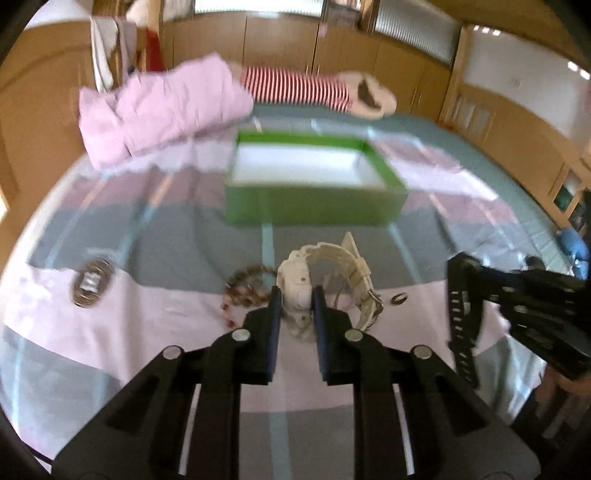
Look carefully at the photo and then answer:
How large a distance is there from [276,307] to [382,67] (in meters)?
1.505

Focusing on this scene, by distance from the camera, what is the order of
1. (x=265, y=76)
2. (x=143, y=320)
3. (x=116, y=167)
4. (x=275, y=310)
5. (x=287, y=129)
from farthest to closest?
(x=265, y=76)
(x=287, y=129)
(x=116, y=167)
(x=143, y=320)
(x=275, y=310)

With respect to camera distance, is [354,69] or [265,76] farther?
[354,69]

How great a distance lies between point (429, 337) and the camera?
22.3 cm

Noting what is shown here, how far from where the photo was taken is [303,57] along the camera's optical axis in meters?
0.951

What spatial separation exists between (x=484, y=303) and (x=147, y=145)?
2.192 feet

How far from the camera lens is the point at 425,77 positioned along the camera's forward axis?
1083 millimetres

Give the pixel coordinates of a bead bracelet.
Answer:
(246, 286)

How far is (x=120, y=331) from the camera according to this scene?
0.170 m

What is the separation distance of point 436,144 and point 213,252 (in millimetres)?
1045

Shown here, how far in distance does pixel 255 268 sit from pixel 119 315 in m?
0.176

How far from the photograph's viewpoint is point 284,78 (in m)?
0.860

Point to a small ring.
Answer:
(399, 298)

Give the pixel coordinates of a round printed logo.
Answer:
[91,283]

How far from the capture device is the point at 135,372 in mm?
149

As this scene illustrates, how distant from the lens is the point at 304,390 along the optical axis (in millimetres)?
176

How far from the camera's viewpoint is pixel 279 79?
2.798ft

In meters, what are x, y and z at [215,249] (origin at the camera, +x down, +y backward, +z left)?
(0.019, -0.285, 0.104)

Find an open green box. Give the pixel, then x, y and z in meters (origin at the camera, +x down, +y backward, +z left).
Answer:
(314, 199), at (-0.047, -0.305, -0.026)

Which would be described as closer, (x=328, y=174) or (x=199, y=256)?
(x=199, y=256)

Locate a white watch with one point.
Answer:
[325,281]

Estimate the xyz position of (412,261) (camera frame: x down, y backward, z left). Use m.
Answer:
(0.041, -0.312, -0.177)
